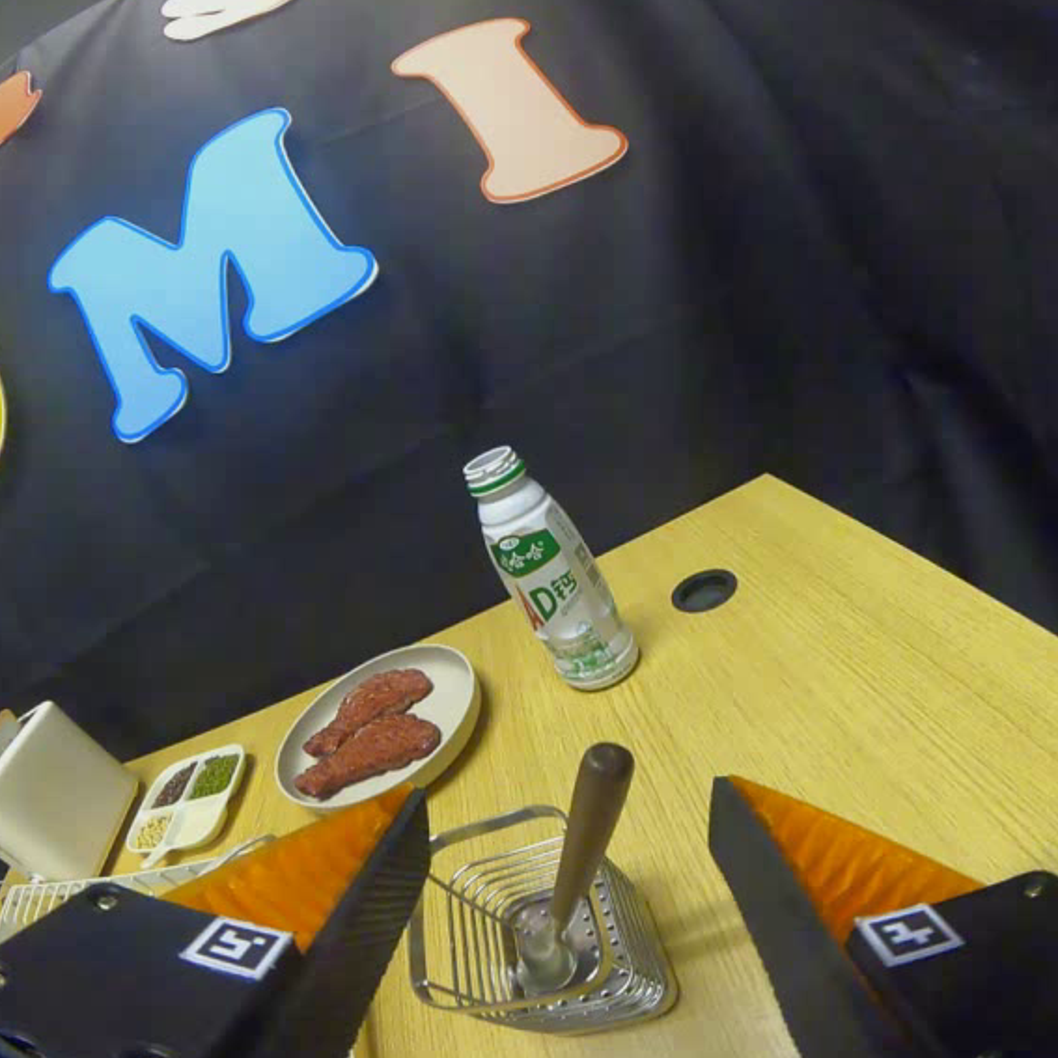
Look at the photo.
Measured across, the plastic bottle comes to 2.5 inches.
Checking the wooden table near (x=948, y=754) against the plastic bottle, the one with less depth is the wooden table.
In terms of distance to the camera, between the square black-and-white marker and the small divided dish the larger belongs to the small divided dish.
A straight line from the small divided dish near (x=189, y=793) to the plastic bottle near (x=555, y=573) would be 18.5 inches long.
